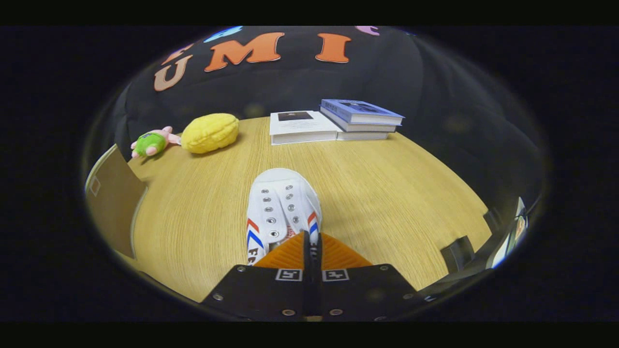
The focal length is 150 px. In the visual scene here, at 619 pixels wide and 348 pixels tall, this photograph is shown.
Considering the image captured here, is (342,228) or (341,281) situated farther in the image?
(342,228)

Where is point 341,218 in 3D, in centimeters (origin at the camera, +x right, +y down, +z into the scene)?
(4.1, 6.3, 18.6)

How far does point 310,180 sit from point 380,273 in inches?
7.65

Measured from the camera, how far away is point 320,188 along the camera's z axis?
231 millimetres

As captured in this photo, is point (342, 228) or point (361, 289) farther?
point (342, 228)

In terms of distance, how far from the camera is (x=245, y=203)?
0.194 m

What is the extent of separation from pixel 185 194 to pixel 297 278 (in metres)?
0.259

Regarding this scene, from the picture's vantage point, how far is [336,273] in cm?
6.6

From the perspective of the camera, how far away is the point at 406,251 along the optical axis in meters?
0.141

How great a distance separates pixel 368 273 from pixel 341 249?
0.131ft

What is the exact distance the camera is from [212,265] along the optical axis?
11.9cm

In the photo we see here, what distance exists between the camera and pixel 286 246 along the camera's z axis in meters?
0.107

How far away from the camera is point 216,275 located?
0.111m

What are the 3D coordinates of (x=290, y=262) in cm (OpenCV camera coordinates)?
(-1.3, 6.3, 8.5)

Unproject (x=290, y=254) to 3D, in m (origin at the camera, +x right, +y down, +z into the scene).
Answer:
(-0.015, 0.062, 0.095)

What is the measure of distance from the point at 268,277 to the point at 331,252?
53mm

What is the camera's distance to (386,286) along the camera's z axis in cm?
4.9

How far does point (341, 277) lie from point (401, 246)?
13.9 cm

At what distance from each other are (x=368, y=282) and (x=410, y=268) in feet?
0.435

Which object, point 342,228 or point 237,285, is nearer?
point 237,285

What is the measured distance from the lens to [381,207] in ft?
0.653
